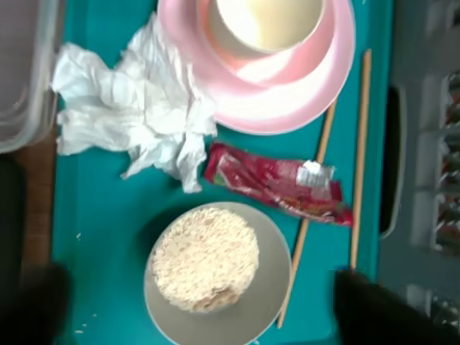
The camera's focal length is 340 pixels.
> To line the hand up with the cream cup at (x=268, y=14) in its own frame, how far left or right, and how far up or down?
4.8 cm to the right; 6.0 cm up
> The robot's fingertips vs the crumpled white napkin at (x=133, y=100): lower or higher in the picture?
lower
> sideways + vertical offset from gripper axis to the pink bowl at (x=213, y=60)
0.9 cm to the right; 2.5 cm up
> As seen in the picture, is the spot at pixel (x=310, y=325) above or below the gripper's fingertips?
below
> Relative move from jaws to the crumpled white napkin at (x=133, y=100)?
5.0 cm to the left; 0.3 cm up; 16.9 cm forward
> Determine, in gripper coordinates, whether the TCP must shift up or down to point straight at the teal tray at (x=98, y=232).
down
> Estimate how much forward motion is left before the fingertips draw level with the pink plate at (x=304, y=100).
23.9 cm
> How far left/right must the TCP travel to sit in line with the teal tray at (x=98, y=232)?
8.7 cm to the left
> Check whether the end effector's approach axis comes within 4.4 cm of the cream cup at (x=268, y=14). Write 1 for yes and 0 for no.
0
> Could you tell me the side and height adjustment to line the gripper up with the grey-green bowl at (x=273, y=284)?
6.3 cm to the right; 15.6 cm down
